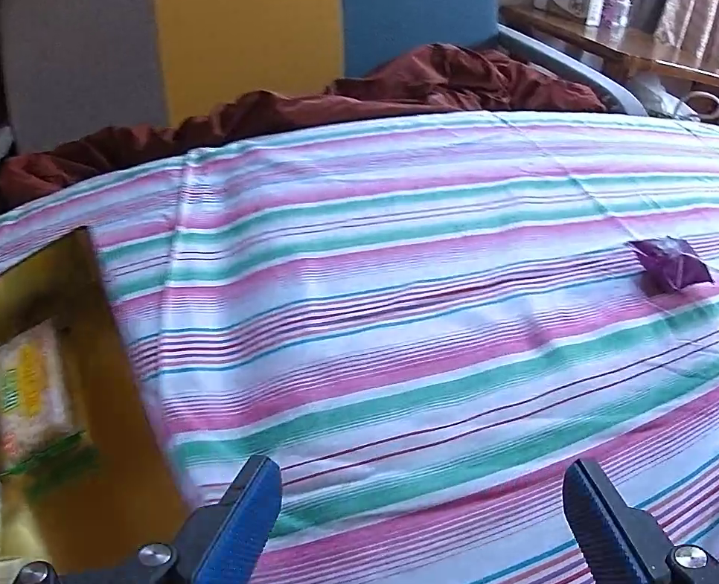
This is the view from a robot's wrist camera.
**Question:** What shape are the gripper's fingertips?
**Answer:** They are long, narrow pads with rounded ends.

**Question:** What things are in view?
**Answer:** In view are a striped sheet, a small purple packet, a gold-coloured box holding a clear package, a crumpled reddish-brown cloth, a panelled backrest, a wooden table and two gripper fingers.

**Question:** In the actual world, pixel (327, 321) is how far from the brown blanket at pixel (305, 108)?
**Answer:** ~31.0 cm

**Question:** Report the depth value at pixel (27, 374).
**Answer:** ~22.5 cm

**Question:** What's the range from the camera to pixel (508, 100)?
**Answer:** ~68.8 cm

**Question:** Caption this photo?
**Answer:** A gripper hovers over a bed with a striped sheet, near an open box and a small shiny packet.

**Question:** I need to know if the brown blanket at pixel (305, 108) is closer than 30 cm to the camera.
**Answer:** no

